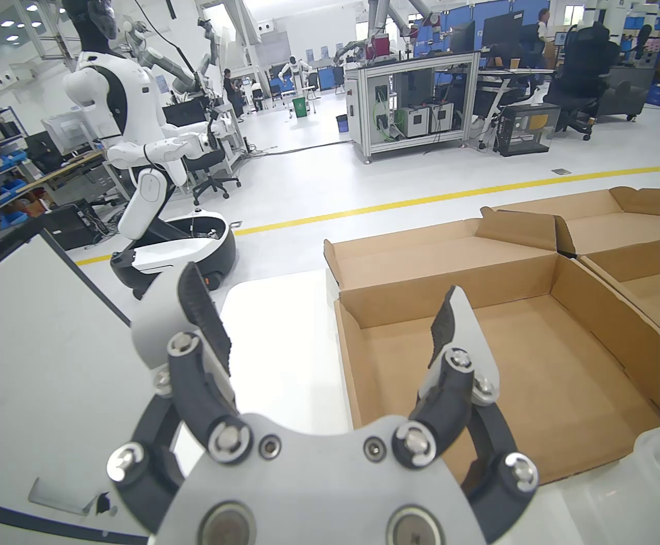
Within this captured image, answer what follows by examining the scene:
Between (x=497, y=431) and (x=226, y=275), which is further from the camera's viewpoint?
(x=226, y=275)

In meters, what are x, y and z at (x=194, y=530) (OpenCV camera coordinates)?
(-0.025, 0.050, 0.044)

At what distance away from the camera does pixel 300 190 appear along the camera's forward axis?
2.554m

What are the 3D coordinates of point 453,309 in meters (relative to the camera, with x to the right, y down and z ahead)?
(0.055, 0.014, 0.101)

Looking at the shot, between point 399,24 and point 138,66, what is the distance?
3054 millimetres

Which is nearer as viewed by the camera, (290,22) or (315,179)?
(315,179)

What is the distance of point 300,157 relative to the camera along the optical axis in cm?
340.2

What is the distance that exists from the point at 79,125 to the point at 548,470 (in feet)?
14.464

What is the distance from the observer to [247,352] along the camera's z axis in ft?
1.220

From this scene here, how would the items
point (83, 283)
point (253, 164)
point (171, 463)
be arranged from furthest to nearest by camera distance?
1. point (253, 164)
2. point (83, 283)
3. point (171, 463)

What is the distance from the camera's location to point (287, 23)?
4.823m

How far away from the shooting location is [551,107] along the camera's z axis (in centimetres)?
229.2

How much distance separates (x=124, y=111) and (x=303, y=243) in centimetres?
120.9

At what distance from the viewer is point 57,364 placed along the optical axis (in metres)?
0.367

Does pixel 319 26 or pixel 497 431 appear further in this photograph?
pixel 319 26

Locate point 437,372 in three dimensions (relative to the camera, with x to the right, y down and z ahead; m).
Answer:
(0.038, 0.031, 0.079)

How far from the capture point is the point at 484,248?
1.346 ft

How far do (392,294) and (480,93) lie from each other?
11.260 feet

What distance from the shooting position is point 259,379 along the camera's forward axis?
337mm

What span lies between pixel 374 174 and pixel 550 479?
2.667 meters

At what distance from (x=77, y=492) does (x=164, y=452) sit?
0.508m

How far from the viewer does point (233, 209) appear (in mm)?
2501

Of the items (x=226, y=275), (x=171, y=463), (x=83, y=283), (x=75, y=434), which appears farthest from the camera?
(x=226, y=275)
